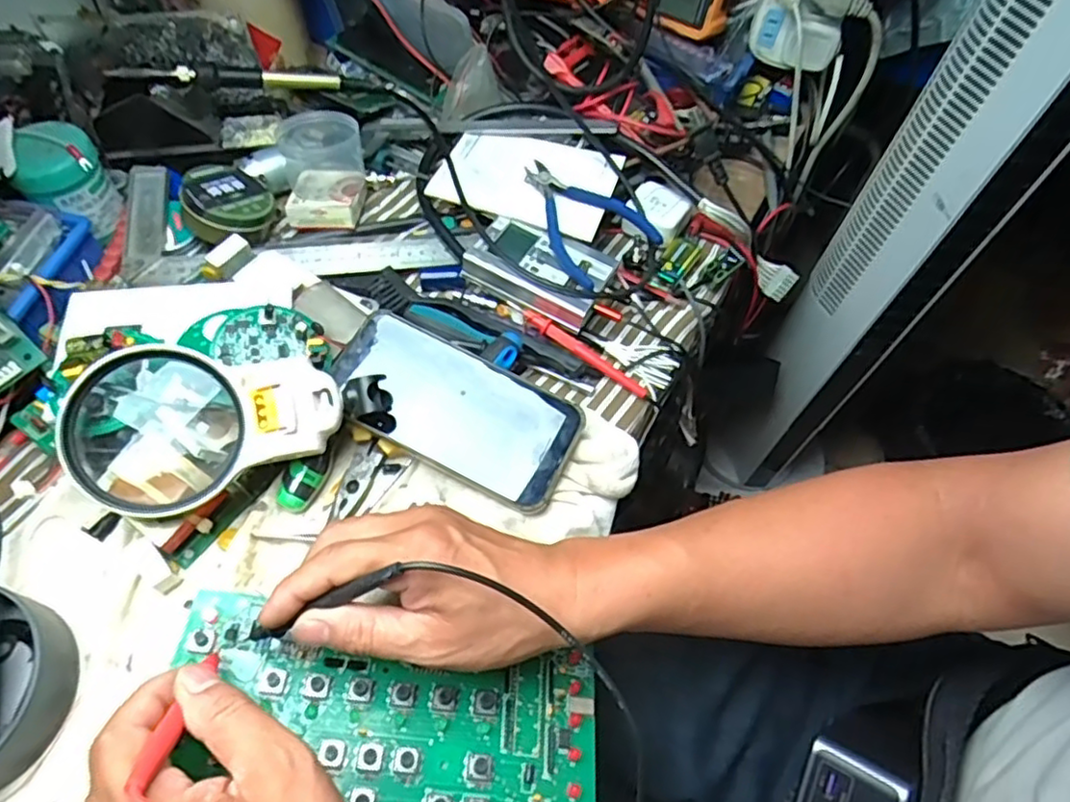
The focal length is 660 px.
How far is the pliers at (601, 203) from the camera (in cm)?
52.4
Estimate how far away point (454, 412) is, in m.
0.427
